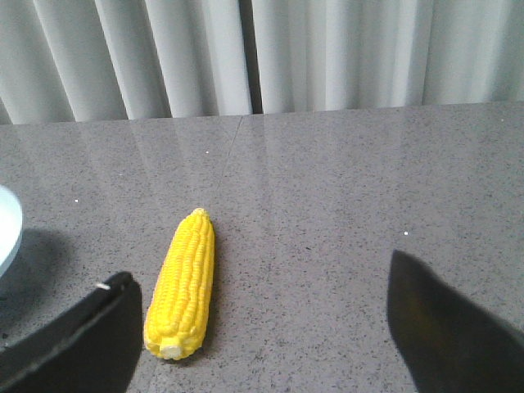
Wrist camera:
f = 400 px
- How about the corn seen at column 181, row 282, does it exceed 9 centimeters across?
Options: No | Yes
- No
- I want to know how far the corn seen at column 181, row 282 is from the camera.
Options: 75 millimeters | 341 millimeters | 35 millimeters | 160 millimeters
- 341 millimeters
